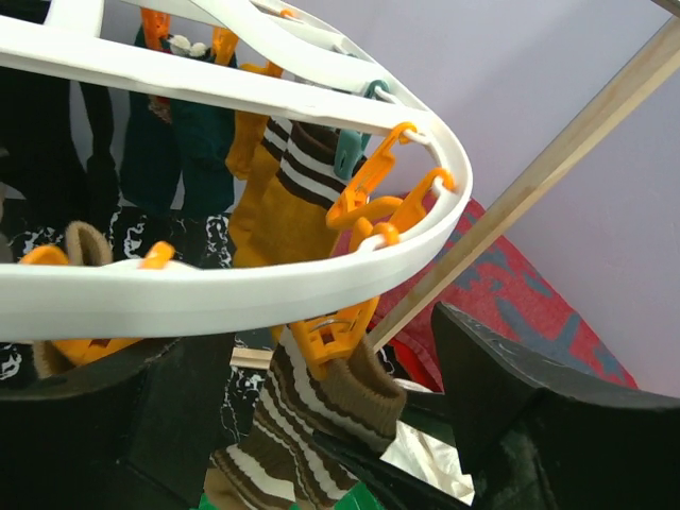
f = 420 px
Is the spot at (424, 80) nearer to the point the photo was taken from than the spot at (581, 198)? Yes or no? Yes
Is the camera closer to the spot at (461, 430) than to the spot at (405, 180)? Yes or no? Yes
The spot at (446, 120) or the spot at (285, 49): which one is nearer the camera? The spot at (285, 49)
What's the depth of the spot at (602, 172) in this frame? Approx. 31.1 in
